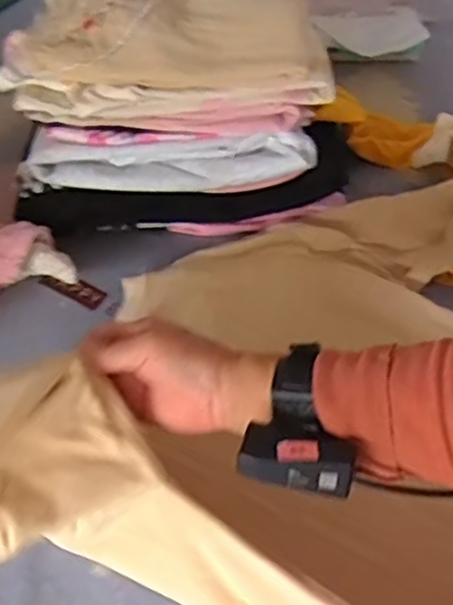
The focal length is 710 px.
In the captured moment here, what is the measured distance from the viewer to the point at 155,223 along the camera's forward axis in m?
0.805

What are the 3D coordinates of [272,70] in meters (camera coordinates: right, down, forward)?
(0.044, -0.226, 0.693)

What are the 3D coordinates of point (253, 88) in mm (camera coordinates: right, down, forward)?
(26, -213, 706)

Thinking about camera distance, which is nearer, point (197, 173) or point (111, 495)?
point (111, 495)

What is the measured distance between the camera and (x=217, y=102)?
720mm

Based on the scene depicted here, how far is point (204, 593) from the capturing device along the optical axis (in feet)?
1.675

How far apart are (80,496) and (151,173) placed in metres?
0.379

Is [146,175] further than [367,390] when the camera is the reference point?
Yes

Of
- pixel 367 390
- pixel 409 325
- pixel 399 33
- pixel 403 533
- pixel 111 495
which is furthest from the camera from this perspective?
pixel 399 33

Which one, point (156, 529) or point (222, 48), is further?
point (222, 48)

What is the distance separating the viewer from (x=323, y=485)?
44.3 centimetres

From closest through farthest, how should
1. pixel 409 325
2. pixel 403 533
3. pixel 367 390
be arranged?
pixel 367 390 → pixel 403 533 → pixel 409 325

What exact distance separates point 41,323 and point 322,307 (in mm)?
287

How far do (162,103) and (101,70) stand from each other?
0.230 ft

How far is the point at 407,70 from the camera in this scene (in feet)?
3.352

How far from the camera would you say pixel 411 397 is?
429mm

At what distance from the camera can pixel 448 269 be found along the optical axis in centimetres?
74.6

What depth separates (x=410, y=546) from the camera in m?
0.566

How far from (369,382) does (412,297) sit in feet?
0.915

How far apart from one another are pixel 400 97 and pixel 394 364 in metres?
0.637

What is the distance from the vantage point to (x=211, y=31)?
0.711 metres

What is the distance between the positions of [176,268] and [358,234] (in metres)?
0.210

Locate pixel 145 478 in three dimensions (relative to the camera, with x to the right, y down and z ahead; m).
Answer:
(-0.057, 0.123, 0.494)
